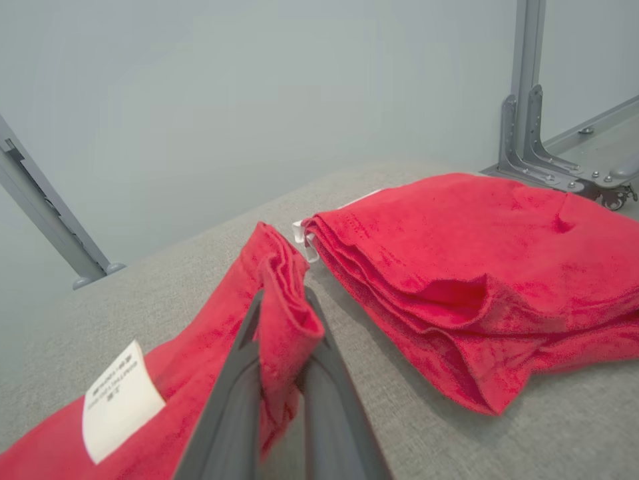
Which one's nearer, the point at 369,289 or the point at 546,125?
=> point at 369,289
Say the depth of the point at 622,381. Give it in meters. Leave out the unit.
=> 0.141
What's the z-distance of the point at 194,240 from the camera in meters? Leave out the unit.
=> 0.333
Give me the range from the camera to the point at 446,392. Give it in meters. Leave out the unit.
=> 0.127
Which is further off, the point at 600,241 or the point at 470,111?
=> point at 470,111
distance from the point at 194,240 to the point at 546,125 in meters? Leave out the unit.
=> 0.956
